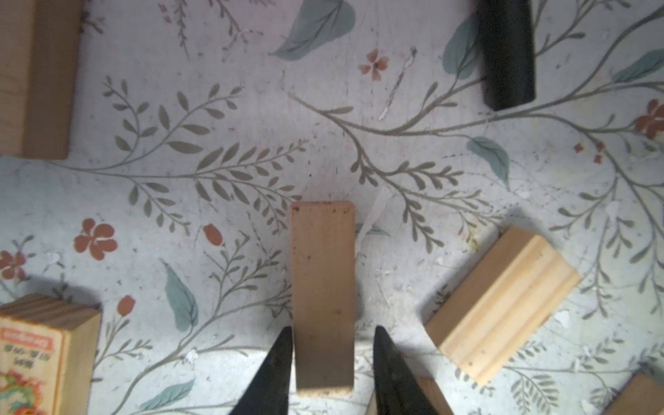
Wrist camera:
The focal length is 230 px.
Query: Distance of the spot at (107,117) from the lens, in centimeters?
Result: approx. 9.1 centimeters
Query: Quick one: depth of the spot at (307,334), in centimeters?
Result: approx. 9.2 centimeters
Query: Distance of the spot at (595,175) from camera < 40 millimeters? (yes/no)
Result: no
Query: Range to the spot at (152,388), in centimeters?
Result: approx. 10.8 centimeters
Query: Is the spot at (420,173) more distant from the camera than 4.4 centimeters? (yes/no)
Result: yes
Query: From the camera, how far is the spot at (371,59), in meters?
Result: approx. 0.093 meters
